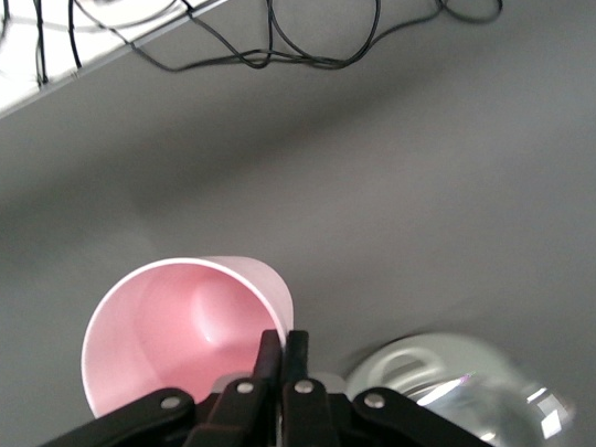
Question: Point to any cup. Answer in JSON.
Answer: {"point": [176, 330]}

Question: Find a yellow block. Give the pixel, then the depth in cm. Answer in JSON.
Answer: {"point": null, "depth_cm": null}

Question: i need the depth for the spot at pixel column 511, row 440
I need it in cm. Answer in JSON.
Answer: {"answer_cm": 46.1}

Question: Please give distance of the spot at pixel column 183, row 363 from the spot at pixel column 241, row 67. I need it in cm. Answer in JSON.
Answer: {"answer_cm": 41.3}

